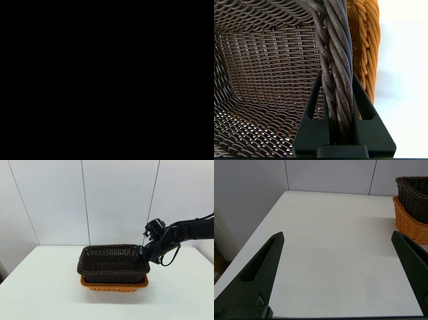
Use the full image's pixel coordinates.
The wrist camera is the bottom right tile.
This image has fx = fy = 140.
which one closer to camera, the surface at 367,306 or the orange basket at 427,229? the surface at 367,306
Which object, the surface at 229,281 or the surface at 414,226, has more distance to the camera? the surface at 414,226
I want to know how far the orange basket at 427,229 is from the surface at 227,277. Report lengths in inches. 20.2 in
